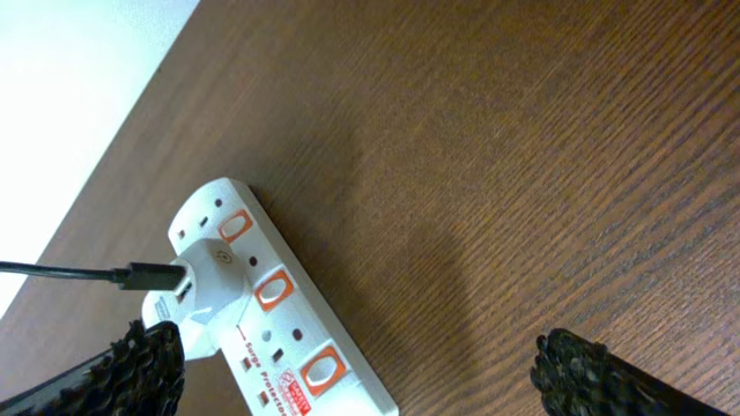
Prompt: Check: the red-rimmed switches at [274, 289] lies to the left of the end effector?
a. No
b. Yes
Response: b

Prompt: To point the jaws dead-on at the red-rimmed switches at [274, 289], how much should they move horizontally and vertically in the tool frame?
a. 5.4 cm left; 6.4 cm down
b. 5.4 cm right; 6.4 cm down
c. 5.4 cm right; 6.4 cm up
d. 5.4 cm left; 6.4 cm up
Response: a

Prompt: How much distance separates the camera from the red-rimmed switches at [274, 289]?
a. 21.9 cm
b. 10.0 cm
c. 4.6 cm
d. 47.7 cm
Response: a

